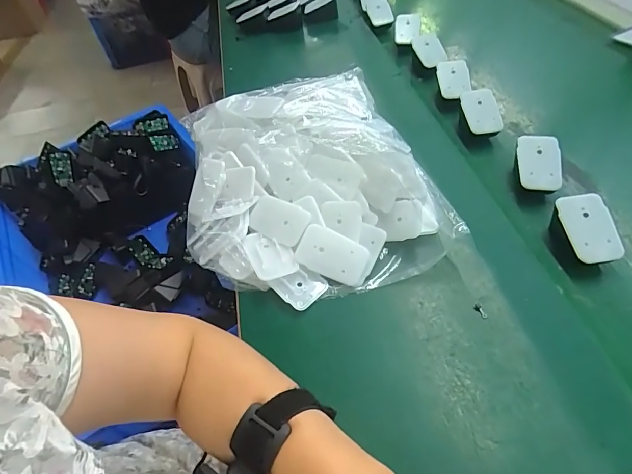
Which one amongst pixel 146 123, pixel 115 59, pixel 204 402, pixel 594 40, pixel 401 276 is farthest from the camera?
pixel 115 59

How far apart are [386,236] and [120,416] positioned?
0.28 metres

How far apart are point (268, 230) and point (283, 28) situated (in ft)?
1.79

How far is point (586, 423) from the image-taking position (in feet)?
0.92

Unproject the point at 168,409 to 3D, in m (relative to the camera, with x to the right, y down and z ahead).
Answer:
(-0.111, 0.129, 0.290)

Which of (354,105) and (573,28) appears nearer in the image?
(354,105)

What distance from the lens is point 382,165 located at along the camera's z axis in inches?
15.90

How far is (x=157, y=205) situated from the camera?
0.76 m

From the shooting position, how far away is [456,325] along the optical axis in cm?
34.5

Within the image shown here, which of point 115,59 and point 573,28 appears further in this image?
point 115,59

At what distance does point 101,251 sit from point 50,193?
0.14 m

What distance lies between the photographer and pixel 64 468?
184 mm

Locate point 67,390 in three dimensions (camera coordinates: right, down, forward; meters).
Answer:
(-0.138, 0.085, 0.214)

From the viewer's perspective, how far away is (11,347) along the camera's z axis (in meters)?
0.19

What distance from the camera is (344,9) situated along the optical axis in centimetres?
76.0

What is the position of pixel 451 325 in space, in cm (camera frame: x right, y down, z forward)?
(12.1, 7.9, 34.5)

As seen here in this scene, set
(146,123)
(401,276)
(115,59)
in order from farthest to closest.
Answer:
(115,59), (146,123), (401,276)

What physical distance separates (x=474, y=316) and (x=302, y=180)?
226mm

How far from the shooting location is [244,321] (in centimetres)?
38.0

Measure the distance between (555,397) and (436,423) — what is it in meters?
0.09

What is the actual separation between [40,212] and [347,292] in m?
0.62

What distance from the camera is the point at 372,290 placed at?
379 mm

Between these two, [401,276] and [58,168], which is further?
[58,168]
